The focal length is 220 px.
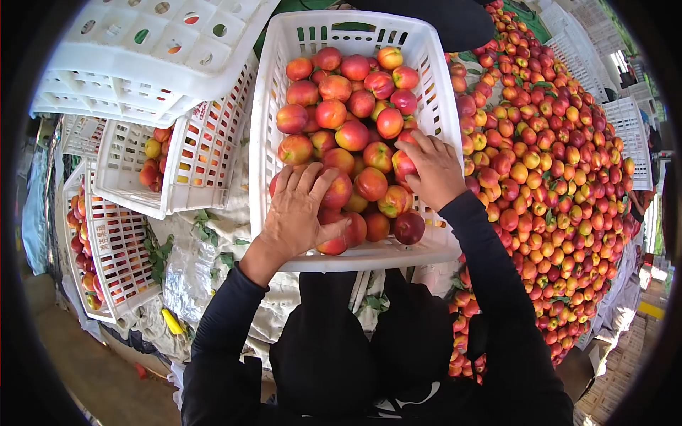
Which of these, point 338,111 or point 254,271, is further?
point 338,111

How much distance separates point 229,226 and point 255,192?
34.8 centimetres

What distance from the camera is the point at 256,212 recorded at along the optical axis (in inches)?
12.22

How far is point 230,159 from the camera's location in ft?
1.868

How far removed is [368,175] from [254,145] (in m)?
0.206

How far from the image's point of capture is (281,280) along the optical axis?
0.610m

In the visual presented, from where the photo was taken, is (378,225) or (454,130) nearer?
(454,130)

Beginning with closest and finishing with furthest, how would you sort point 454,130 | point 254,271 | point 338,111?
point 254,271 → point 454,130 → point 338,111

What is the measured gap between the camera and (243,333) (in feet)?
0.871

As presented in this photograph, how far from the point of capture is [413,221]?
0.406m

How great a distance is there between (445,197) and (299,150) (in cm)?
27.8

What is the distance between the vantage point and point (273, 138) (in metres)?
0.381

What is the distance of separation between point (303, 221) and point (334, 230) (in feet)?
0.152

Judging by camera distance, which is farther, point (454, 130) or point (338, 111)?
point (338, 111)

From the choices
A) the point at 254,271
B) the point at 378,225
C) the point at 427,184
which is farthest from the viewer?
the point at 378,225

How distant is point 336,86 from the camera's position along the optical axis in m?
0.389

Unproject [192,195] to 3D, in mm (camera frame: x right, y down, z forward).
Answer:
(-345, -35, 395)

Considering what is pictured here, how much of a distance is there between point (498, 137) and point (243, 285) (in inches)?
33.17

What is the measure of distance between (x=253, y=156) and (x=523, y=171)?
0.804m

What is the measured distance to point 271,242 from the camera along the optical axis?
280 mm

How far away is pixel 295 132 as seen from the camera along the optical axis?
39.5 cm

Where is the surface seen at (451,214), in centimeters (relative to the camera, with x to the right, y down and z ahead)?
(14.1, 0.4, 27.2)

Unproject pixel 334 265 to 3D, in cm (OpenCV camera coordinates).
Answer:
(-2.0, 8.3, 32.2)
